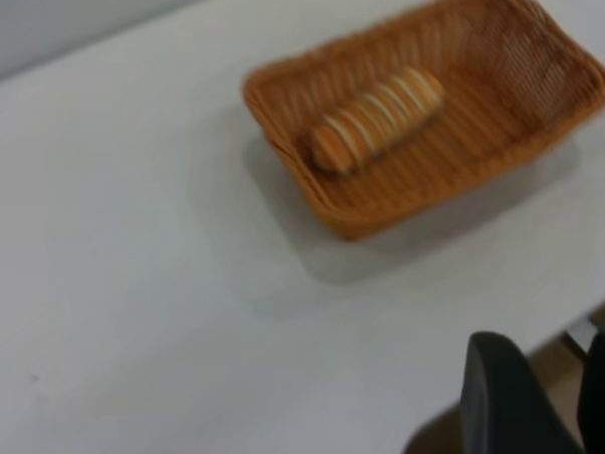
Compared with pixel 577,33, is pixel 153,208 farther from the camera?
no

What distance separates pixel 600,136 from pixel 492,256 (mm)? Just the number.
186

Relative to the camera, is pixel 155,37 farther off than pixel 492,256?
yes

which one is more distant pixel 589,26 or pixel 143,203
pixel 589,26

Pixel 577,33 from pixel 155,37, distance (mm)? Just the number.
483

